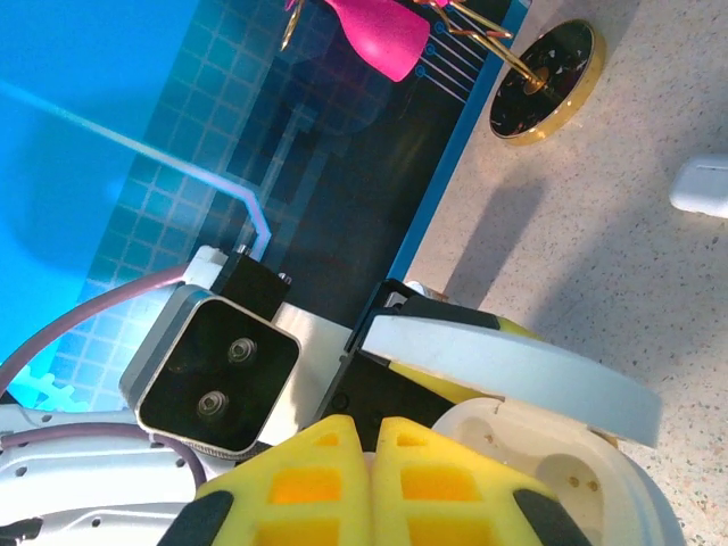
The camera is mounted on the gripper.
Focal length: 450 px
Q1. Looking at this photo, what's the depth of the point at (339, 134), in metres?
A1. 0.679 m

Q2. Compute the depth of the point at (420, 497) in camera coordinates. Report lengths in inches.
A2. 2.8 in

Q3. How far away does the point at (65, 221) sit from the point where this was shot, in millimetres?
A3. 574 mm

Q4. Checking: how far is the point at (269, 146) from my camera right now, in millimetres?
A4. 645 mm

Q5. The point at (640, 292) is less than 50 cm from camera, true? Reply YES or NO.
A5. YES

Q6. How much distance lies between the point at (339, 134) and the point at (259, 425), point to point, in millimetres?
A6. 596 mm

